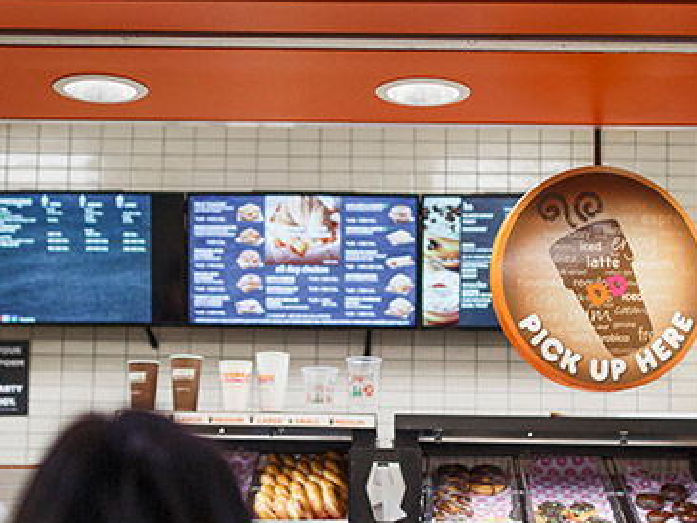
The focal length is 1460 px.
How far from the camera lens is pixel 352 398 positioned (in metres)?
5.09

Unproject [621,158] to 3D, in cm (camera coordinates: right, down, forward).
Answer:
(139, -52, 750)

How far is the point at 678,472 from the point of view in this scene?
5.38 meters

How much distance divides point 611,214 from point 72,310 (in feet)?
11.0

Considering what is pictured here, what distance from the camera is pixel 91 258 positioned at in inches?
279

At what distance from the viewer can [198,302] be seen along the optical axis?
275 inches

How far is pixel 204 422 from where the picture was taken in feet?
16.4

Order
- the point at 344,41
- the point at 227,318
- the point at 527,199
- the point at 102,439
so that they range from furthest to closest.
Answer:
the point at 227,318 > the point at 527,199 > the point at 344,41 > the point at 102,439

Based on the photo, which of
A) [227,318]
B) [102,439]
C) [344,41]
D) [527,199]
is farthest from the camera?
[227,318]

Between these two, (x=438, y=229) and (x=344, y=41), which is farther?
(x=438, y=229)

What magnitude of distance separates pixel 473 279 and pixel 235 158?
1375mm

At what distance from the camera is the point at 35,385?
7282 mm

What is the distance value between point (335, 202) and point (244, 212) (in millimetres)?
436

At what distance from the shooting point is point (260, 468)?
5.34m

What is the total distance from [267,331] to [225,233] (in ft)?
1.87

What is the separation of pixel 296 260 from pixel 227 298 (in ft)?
1.24

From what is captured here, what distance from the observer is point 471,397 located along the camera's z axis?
7223 millimetres

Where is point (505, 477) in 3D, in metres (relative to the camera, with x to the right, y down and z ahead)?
(0.59, 0.80, 5.37)

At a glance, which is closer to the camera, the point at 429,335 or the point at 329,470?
the point at 329,470

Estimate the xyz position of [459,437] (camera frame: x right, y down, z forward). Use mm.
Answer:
(382, 602, 4965)

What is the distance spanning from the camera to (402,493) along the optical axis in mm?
4847

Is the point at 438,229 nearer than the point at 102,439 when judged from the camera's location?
No

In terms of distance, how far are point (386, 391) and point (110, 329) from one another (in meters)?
1.43
